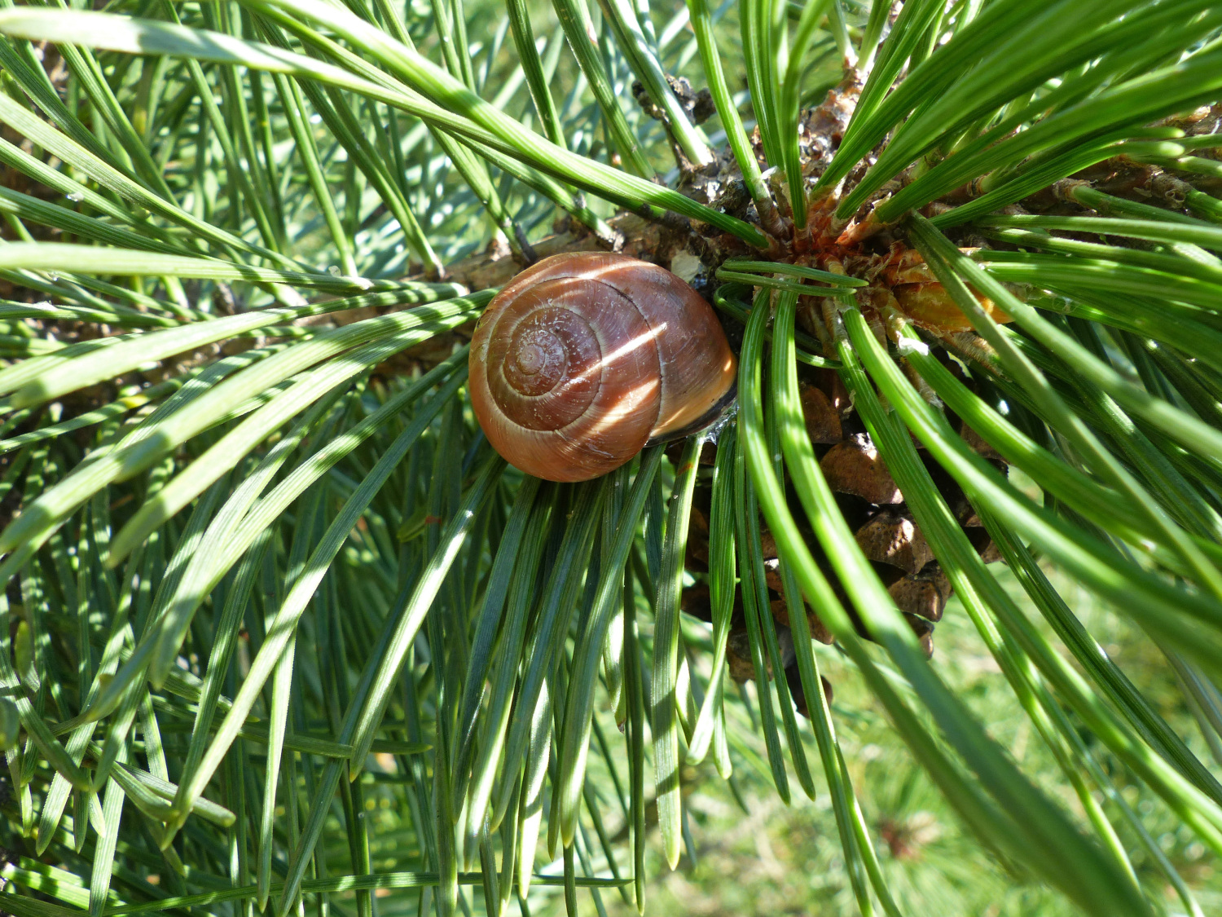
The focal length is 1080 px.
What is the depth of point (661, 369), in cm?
8.9
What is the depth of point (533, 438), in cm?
8.9
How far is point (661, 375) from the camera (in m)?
0.089
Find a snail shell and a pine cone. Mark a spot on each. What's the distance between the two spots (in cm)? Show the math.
Snail shell: at (594, 364), depth ≈ 8.8 cm
Pine cone: at (860, 515), depth ≈ 9.8 cm
Offset across the image ≈ 2.7 cm
Depth offset = 9.8 - 8.8 = 1.0 cm
Total distance = sqrt(offset across the image^2 + depth offset^2) = sqrt(2.7^2 + 1.0^2) = 2.9 cm
